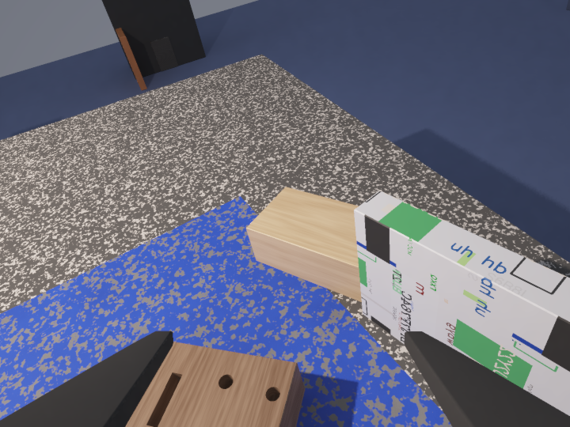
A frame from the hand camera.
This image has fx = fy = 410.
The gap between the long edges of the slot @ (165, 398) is 0.010 m.
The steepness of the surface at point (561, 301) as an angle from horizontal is 0°.
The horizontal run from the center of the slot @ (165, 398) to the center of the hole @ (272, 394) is 0.087 m.
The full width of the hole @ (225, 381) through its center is 0.012 m.
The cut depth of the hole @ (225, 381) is 0.017 m.
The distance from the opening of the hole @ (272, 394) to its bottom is 0.012 m.
